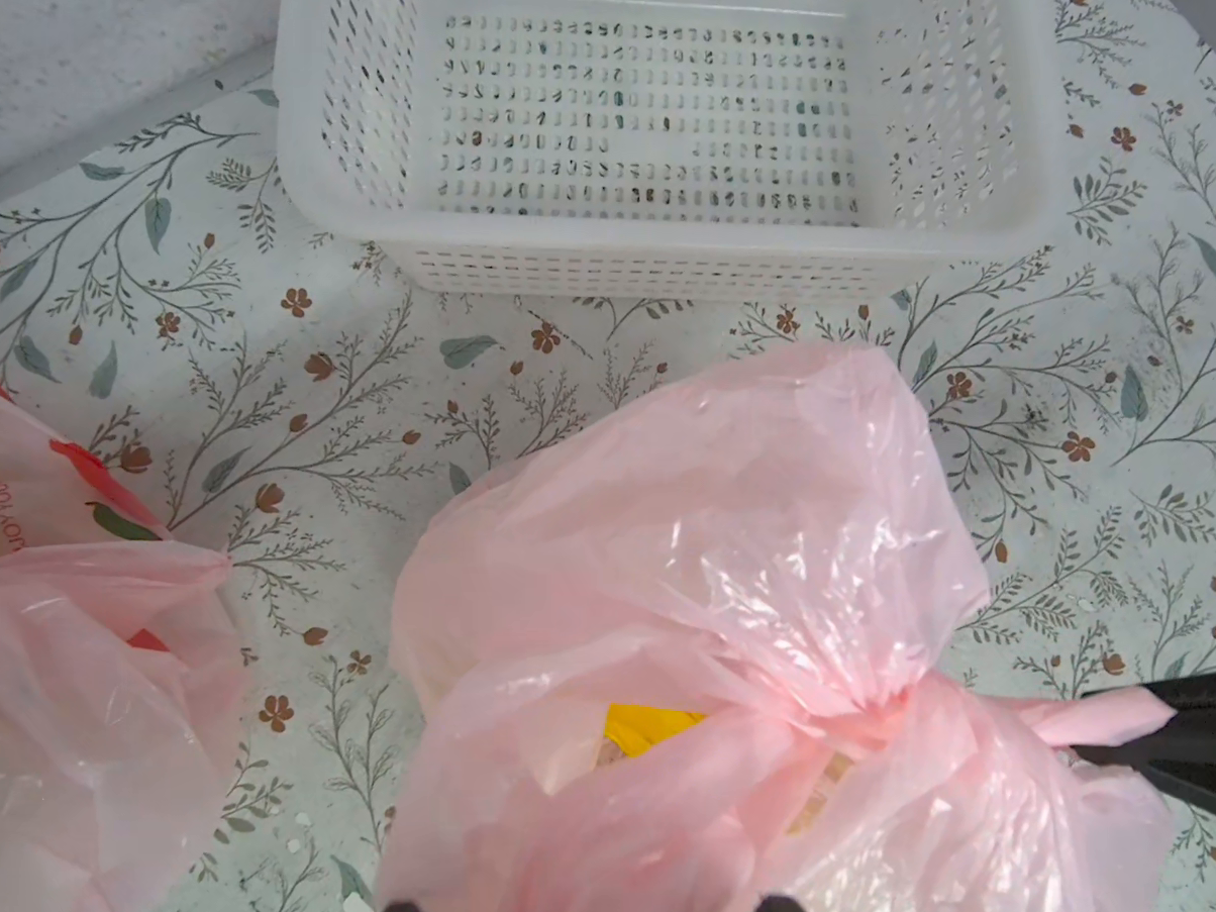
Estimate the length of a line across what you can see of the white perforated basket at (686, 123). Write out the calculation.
Physical span ≈ 35.0 cm
Opposite edges: (279, 125), (1060, 125)
Span in pixels = 1060 - 279 = 781 px
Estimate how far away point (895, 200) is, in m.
0.39
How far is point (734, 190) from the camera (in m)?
0.40
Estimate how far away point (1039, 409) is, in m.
0.39
